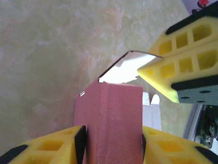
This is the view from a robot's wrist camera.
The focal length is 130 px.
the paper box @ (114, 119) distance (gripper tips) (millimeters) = 25
